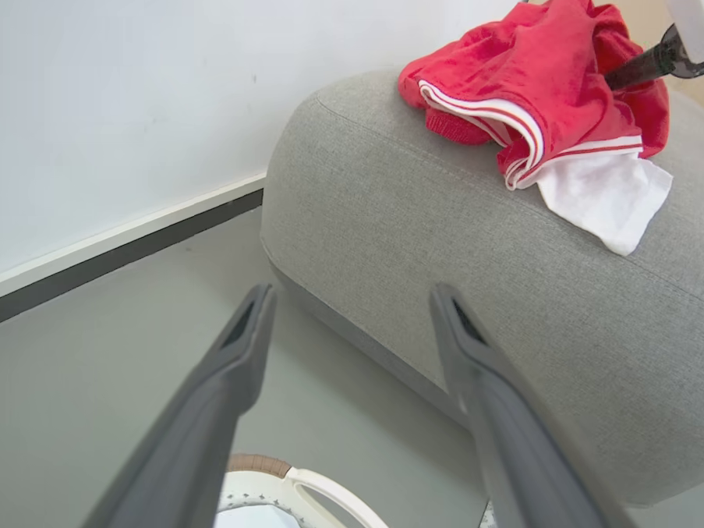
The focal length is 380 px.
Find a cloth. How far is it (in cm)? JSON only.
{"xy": [508, 88], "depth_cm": 28.3}
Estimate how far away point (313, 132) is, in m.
0.412
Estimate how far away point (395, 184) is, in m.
0.370
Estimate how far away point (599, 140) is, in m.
0.330
